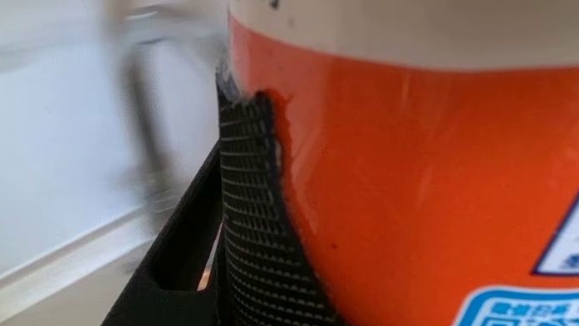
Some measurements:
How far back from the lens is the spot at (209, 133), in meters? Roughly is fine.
0.57m

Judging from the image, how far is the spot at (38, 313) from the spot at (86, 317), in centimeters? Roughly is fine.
5cm

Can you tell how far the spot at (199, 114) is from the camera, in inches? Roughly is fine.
22in

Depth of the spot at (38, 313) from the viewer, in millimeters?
579mm

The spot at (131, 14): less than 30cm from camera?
No

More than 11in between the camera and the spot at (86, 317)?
Yes

